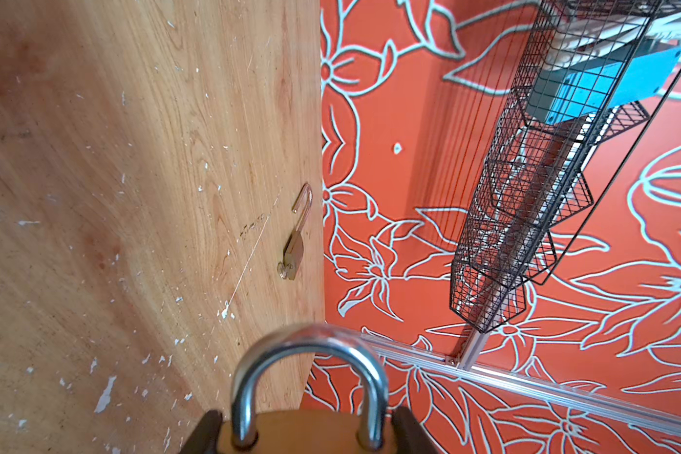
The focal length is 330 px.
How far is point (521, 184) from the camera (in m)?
0.553
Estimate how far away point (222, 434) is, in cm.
8.6
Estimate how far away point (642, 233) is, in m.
0.539
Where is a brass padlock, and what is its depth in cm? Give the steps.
Location: (287, 266)
Edges: (285, 278), (308, 184)
Span in the image = √((308 − 285)² + (278 − 184)²) = 97 px
Real span ≈ 15.4 cm
Depth = focal length × real span / span in the image = 330 × 15.4 / 97 = 52.4 cm
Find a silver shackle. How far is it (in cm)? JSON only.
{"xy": [294, 339], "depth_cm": 7.7}
